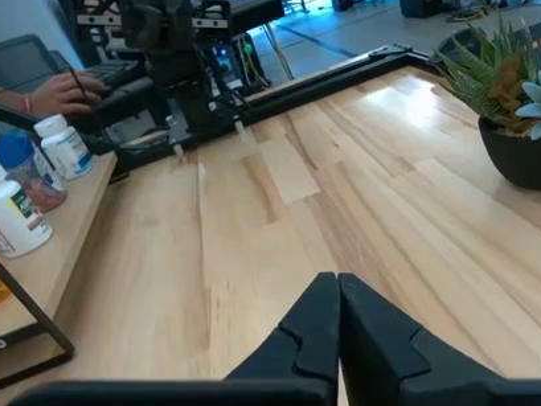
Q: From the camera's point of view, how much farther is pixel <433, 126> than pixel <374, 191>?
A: Roughly 8.1 centimeters
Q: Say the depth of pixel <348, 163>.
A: Roughly 49.6 centimeters
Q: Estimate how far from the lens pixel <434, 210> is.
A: Roughly 36.4 centimeters
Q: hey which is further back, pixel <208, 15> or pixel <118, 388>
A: Pixel <208, 15>
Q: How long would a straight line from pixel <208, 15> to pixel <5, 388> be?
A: Roughly 45.8 centimeters
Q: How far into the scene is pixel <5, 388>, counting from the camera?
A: Roughly 35.5 centimeters
